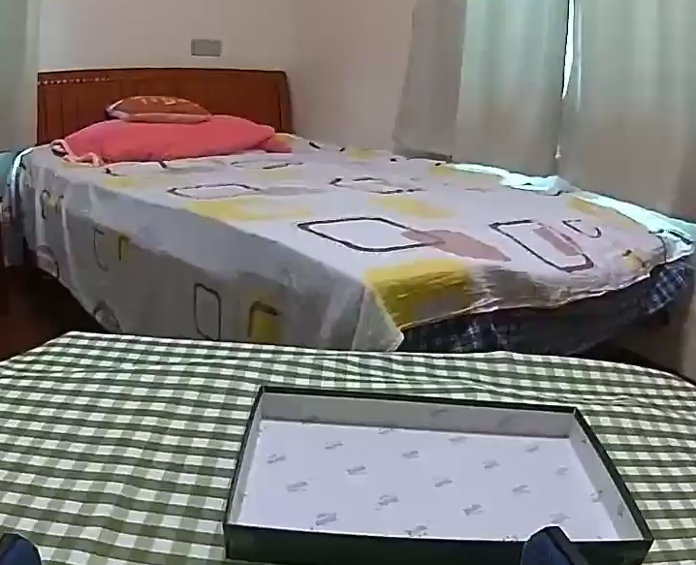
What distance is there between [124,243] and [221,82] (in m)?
1.76

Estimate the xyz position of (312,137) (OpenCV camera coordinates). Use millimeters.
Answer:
(-175, -774, 3093)

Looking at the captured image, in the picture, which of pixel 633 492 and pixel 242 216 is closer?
pixel 633 492

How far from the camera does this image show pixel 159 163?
80.93 inches

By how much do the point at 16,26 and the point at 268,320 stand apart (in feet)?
6.48

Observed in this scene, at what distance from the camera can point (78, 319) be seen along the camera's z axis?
2.06 metres

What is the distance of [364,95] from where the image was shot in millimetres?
2787

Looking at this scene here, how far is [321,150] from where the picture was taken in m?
2.68

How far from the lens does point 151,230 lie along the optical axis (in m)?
1.29

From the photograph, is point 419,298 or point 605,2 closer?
point 419,298

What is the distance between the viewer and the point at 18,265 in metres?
2.29

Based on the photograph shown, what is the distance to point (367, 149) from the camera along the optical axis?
2826mm

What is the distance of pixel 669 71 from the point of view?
1635mm

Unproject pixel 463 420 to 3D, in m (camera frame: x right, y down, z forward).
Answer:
(0.118, 0.135, 0.580)

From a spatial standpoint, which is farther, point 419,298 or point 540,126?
point 540,126

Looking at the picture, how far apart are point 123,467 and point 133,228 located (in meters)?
0.98

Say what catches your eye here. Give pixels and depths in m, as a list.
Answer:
- tray [430, 559]: 0.385 m

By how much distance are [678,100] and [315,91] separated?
1886 mm
